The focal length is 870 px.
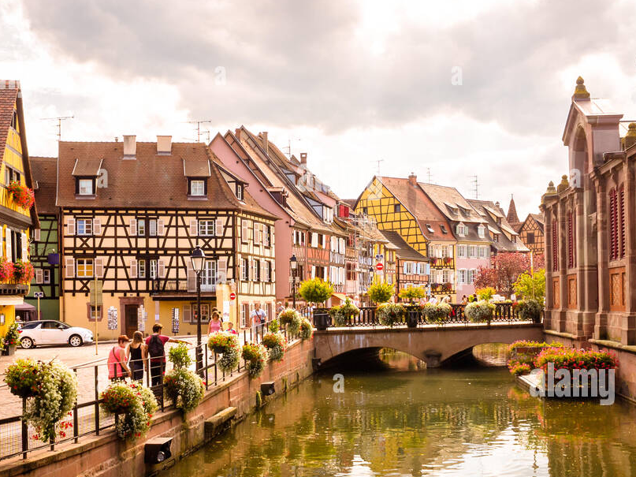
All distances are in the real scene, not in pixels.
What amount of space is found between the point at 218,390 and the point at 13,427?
1113 cm

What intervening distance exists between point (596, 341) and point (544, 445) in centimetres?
1086

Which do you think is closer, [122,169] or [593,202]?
[593,202]

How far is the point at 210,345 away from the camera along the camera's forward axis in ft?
80.0

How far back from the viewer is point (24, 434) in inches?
486

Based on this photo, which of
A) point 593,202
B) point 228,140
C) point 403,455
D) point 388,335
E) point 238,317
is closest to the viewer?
point 403,455

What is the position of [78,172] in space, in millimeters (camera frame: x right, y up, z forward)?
(-14233, 3942, 51974)

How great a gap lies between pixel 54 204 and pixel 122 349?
115ft

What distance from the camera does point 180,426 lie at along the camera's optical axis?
1940 centimetres

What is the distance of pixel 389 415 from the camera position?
94.0 feet

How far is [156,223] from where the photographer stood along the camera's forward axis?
50.9 metres

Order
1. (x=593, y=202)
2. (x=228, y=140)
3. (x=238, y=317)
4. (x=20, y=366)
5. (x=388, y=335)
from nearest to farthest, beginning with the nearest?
1. (x=20, y=366)
2. (x=593, y=202)
3. (x=388, y=335)
4. (x=238, y=317)
5. (x=228, y=140)

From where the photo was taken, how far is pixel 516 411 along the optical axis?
28.4 m

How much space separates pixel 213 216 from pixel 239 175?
29.2 ft

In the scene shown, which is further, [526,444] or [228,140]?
[228,140]

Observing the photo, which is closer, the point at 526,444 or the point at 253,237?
the point at 526,444

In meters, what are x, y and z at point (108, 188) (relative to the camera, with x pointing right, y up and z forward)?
(-12.38, 2.99, 51.64)

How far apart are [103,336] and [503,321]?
21.9 metres

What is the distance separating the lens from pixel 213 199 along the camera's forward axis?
169ft

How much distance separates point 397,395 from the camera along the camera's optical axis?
113 ft

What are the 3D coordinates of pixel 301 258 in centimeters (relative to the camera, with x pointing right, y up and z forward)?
(-120, -148, 6333)

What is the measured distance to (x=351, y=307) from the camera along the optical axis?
145 ft

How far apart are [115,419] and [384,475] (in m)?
6.14
